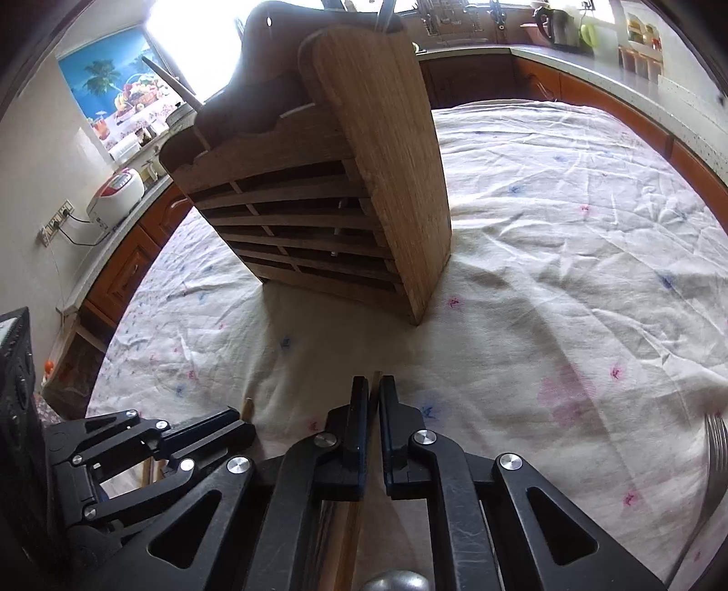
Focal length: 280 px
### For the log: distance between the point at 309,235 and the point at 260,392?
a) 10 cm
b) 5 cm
a

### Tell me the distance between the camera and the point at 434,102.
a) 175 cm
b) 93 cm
b

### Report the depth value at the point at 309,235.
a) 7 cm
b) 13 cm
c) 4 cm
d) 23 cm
b

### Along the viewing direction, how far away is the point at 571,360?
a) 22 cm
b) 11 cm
b

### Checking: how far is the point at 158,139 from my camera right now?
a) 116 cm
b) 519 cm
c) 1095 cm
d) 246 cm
a

